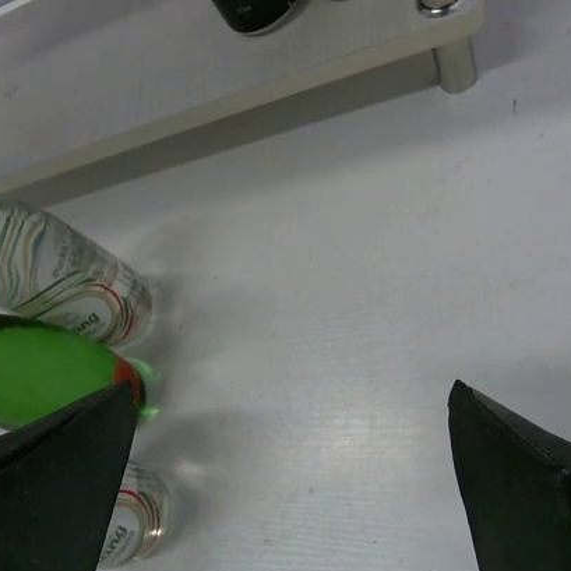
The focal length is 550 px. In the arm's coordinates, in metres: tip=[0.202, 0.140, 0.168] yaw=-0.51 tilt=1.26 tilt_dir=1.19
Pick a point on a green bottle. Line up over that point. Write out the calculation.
Green bottle: pixel (13, 369)
Spot straight below the gripper: (424, 467)
Gap right in the picture: about -0.185 m
Gap up in the picture: about 0.046 m
Picture right, in the arm's axes = (cos(yaw), sin(yaw)) = (cos(-0.51), sin(-0.51)) = (0.873, -0.488)
Picture up, in the arm's axes = (-sin(yaw), cos(yaw)) = (0.488, 0.873)
Move = gap right * picture right + gap up * picture up = -0.185 * (0.873, -0.488) + 0.046 * (0.488, 0.873) = (-0.139, 0.130) m
New position = tip + move = (0.202, 0.140) + (-0.139, 0.130) = (0.063, 0.270) m
Length of the move = sqrt((-0.139)^2 + 0.130^2) = 0.190 m
Lined up already (within 0.02 m)? 0.190 >= 0.02, so no
